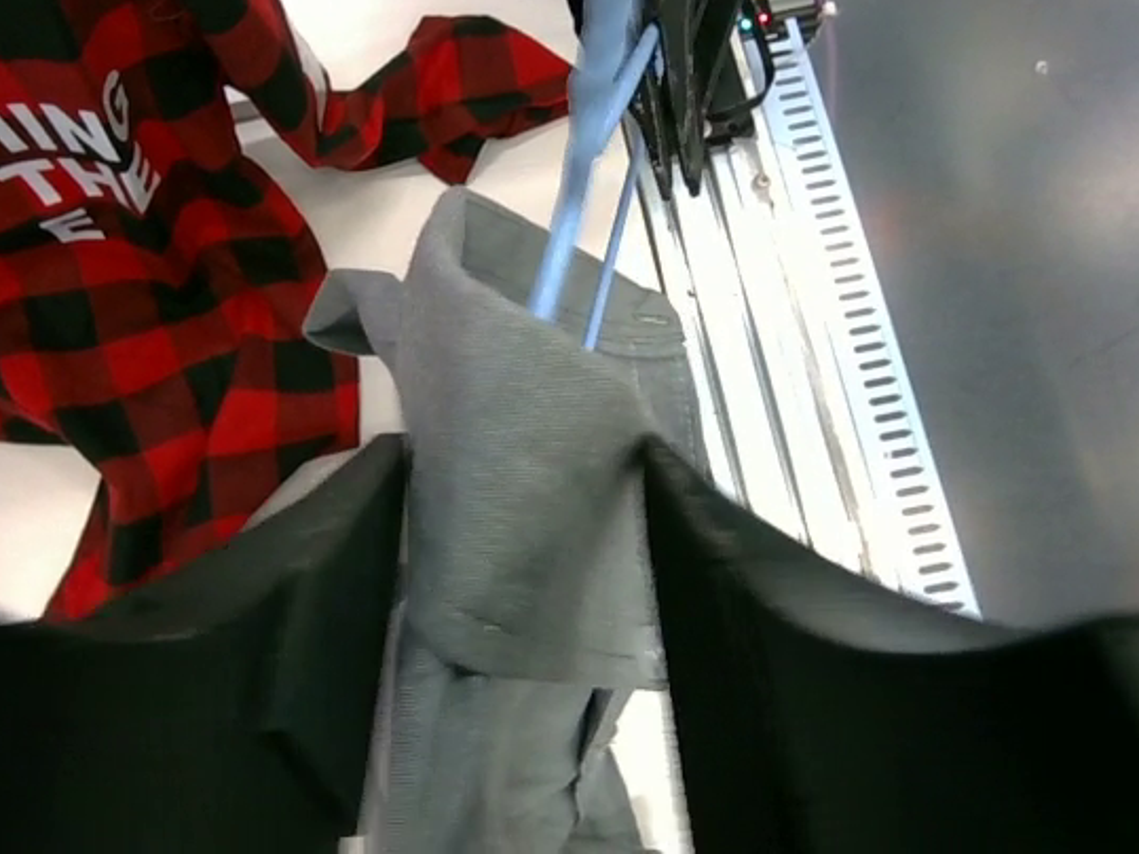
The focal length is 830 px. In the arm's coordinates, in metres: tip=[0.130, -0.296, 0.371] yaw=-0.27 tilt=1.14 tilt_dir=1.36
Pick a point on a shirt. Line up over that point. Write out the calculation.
Shirt: at (523, 453)
Where the gripper would land: (516, 454)
Gap right in the picture ≈ 0.002 m
Gap up in the picture ≈ -0.001 m
Picture right, in the arm's axes = (cos(yaw), sin(yaw)) = (cos(-0.27), sin(-0.27)) = (0.964, -0.267)
Picture up, in the arm's axes = (-sin(yaw), cos(yaw)) = (0.267, 0.964)
Move = gap right × picture right + gap up × picture up = 0.002 × (0.964, -0.267) + (-0.001) × (0.267, 0.964) = (0.002, -0.001) m
New position = tip + move = (0.130, -0.296) + (0.002, -0.001) = (0.132, -0.297) m
Length of the move = √(0.002² + (-0.001)²) = 0.002 m
Lined up before moving (within 0.02 m)? 0.002 < 0.02, so yes
